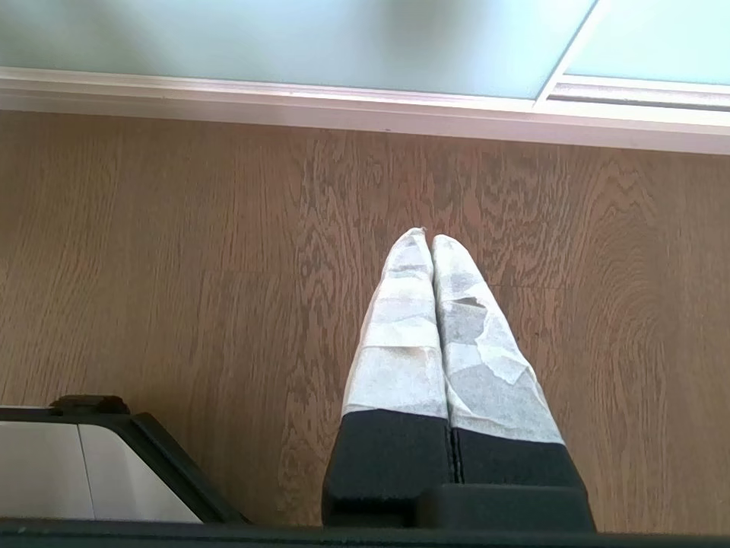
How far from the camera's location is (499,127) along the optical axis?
2.395 feet

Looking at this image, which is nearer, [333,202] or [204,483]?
[204,483]

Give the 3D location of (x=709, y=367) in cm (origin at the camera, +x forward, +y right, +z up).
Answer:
(69.7, 50.9, -13.9)

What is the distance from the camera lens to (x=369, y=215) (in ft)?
2.415

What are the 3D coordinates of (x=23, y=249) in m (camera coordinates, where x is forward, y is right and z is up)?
(0.728, -0.501, 0.036)

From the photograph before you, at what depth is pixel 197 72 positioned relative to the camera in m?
0.670

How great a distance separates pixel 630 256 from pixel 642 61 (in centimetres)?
28.1

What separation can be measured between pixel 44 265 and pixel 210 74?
368 mm

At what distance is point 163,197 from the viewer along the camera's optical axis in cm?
74.3

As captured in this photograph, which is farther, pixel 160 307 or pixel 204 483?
pixel 160 307

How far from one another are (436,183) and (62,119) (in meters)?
0.588

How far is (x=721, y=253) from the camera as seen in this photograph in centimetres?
72.5

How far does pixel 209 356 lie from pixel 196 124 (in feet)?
1.175

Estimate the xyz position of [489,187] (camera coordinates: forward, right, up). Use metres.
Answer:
(0.742, 0.190, 0.132)

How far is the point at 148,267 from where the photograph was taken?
0.723m

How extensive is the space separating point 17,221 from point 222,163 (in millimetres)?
313

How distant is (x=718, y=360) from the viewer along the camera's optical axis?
70.0 centimetres

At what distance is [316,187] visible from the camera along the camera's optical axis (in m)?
0.745

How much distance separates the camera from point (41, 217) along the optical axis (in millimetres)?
737

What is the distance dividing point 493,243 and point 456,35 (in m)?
0.297

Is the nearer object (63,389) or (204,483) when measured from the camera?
(204,483)
